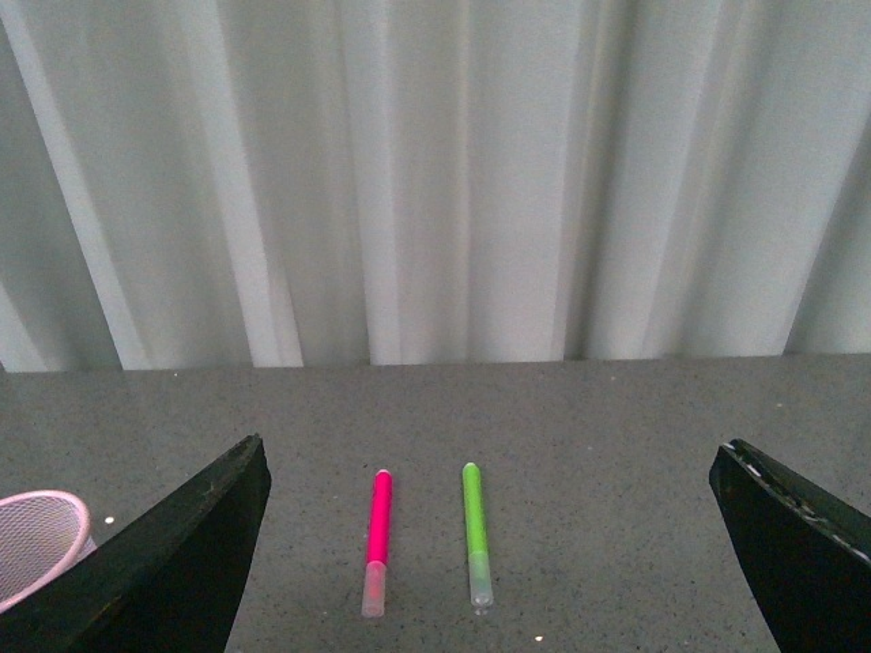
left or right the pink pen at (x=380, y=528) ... left
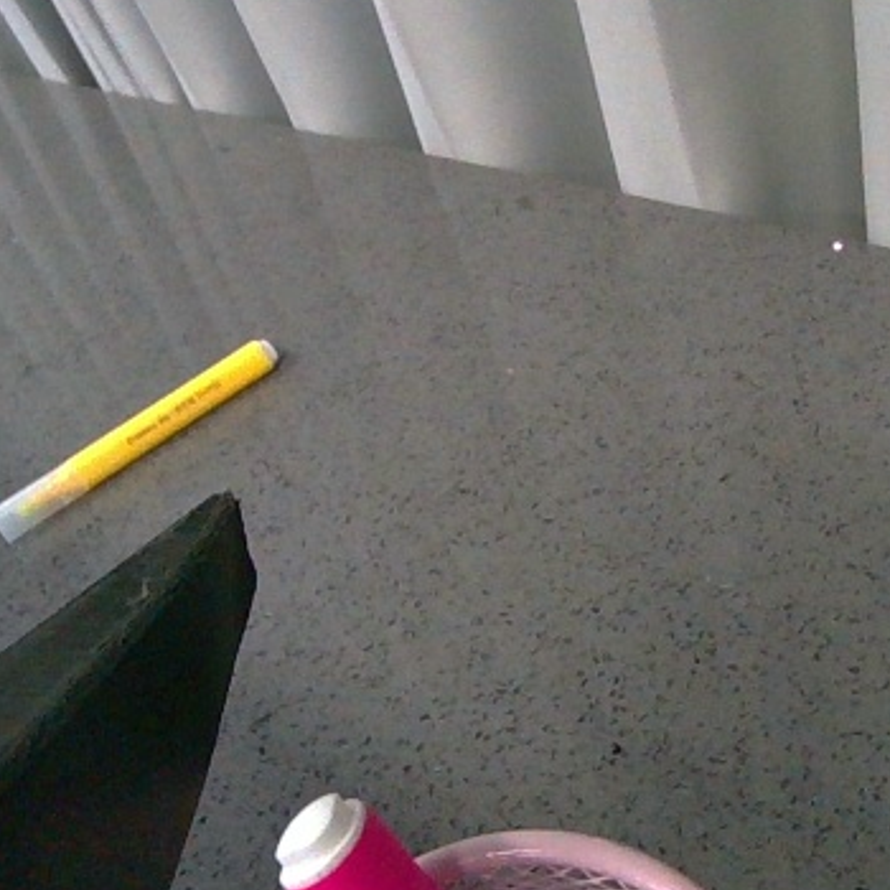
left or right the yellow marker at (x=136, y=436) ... left
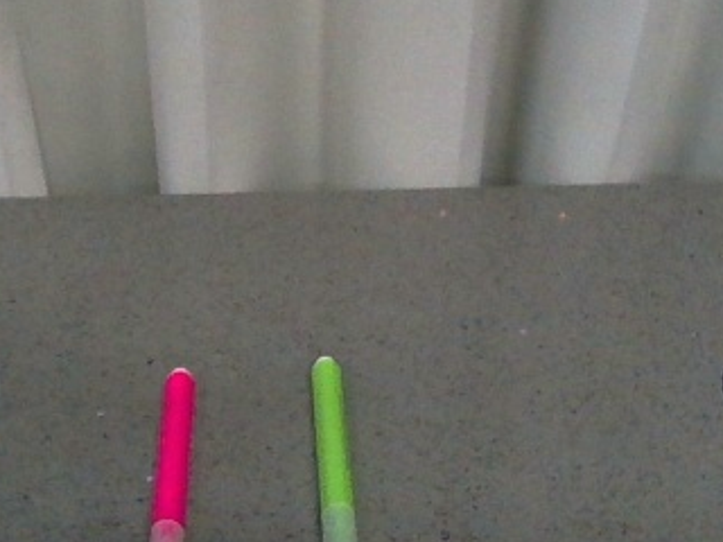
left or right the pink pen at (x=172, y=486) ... left
